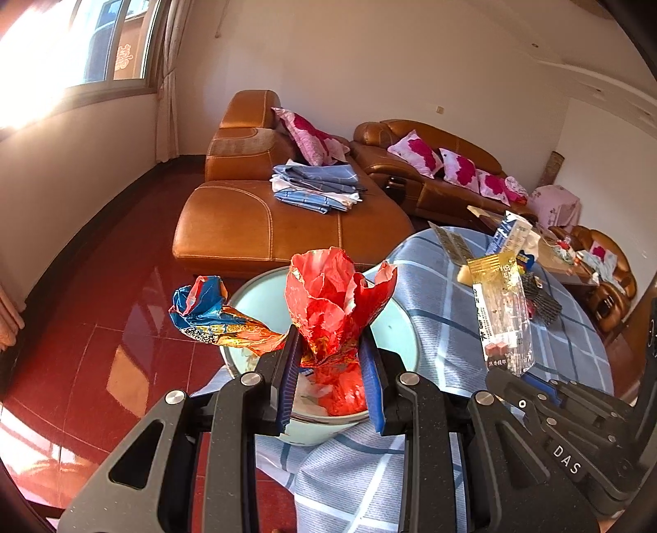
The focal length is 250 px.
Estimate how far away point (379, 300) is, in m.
0.102
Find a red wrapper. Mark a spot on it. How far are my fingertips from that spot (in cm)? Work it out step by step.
Where the fingertips would meet: pixel (328, 335), depth ≈ 13.1 cm
Red wrapper: pixel (331, 302), depth ≈ 8.8 cm
Ahead = object depth - fingertip depth = 8.8 - 13.1 = -4.3 cm
Right of the fingertips ≈ 0.1 cm
Down from the fingertips ≈ -2.3 cm
Distance = sqrt(ahead^2 + right^2 + down^2) = sqrt((-4.3)^2 + 0.1^2 + (-2.3)^2) = 4.9 cm
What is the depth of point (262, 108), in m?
1.209
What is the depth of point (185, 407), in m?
0.061
